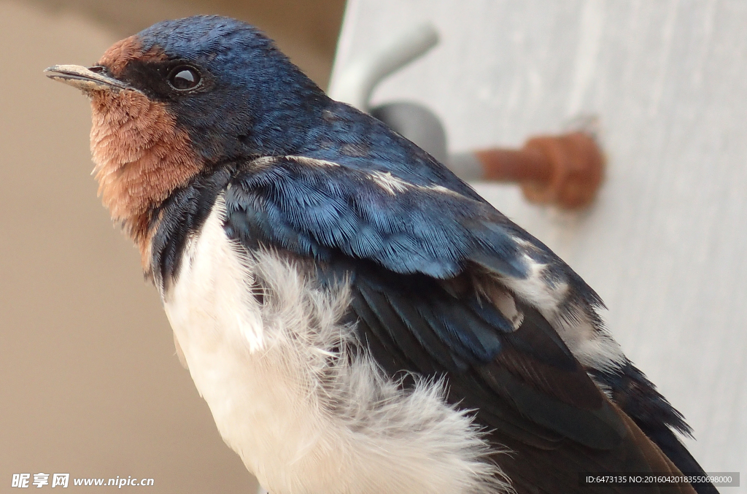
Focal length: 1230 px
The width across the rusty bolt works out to 1cm.
